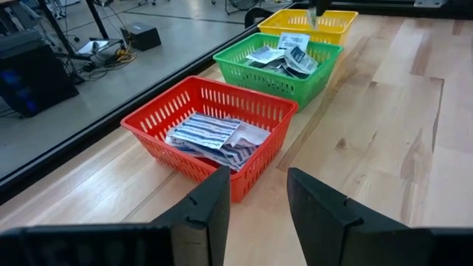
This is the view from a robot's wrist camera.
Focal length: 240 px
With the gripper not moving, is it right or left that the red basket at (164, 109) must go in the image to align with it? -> Right
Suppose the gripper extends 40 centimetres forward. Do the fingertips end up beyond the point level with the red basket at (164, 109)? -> Yes
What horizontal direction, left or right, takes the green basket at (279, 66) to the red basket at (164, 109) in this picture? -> Left
